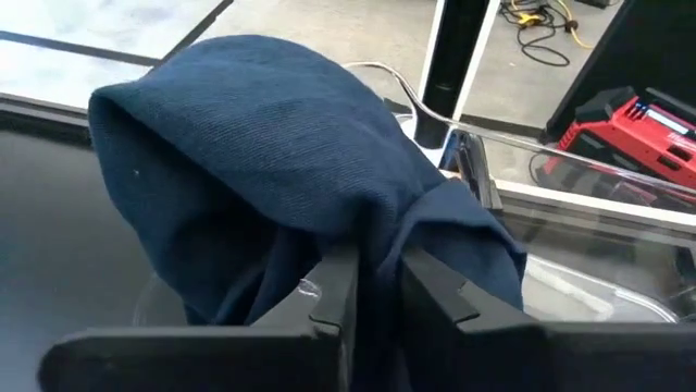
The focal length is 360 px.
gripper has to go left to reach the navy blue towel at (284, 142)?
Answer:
Yes
